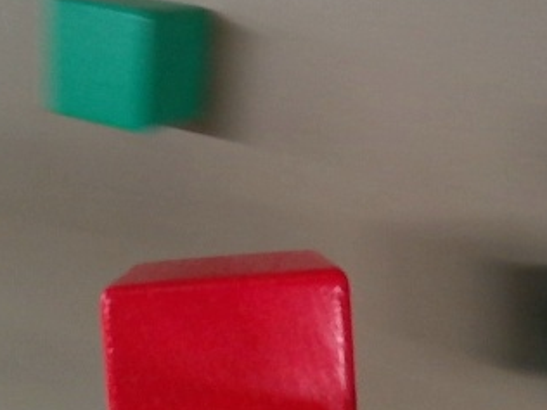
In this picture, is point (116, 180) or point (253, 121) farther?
point (116, 180)

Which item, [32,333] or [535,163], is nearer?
[535,163]

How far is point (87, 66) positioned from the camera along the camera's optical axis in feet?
0.878

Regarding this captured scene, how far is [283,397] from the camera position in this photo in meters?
0.131

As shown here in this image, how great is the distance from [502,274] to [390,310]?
0.175 ft

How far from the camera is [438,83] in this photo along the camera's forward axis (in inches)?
10.55

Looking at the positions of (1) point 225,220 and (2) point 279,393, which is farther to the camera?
(1) point 225,220

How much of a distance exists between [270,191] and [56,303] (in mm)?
155

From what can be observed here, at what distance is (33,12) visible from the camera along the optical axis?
335 mm

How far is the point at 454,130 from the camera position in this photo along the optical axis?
27.1cm

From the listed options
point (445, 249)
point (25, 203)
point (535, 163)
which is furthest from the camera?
point (25, 203)

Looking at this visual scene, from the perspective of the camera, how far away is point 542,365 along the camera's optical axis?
282mm

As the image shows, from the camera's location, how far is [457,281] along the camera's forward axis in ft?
0.942

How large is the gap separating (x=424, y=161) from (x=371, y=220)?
0.118 feet

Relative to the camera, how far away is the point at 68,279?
37.4 cm

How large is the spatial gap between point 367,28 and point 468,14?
40 mm

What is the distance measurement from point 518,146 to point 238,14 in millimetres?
131

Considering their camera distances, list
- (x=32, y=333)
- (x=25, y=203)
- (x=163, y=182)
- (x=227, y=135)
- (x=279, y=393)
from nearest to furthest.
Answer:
(x=279, y=393) < (x=227, y=135) < (x=163, y=182) < (x=25, y=203) < (x=32, y=333)

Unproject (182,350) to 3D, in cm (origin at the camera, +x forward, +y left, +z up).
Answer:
(13.1, 1.8, -2.8)

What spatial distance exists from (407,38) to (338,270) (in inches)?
6.38

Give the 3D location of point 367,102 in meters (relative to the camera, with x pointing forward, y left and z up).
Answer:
(0.282, -0.040, 0.043)

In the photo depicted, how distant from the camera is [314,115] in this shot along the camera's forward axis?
29.2cm

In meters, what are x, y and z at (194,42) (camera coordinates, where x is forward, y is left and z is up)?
(0.296, 0.034, 0.071)
